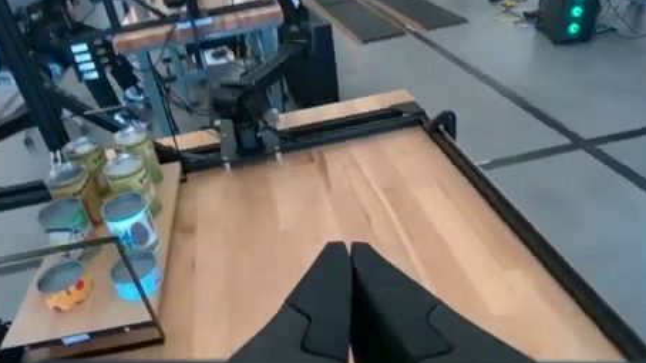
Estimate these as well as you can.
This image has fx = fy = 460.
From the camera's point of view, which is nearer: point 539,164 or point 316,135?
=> point 316,135
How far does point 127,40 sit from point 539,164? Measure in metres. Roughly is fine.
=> 2.0
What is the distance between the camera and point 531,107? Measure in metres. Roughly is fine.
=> 2.8
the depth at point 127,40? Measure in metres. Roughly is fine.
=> 2.0
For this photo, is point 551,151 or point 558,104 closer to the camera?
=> point 551,151
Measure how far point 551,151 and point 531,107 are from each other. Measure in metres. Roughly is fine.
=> 0.5
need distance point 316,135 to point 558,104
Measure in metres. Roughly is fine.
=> 2.3
